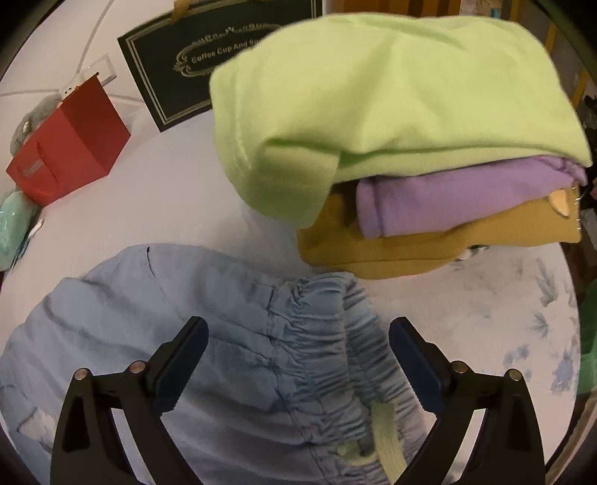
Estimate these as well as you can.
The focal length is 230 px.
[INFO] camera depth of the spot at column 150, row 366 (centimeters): 6.6
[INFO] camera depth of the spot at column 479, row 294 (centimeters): 13.6
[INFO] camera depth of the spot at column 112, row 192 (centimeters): 21.7
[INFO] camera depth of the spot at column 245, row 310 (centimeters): 14.1
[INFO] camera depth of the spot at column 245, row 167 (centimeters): 6.2
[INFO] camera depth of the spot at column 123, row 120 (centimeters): 32.8
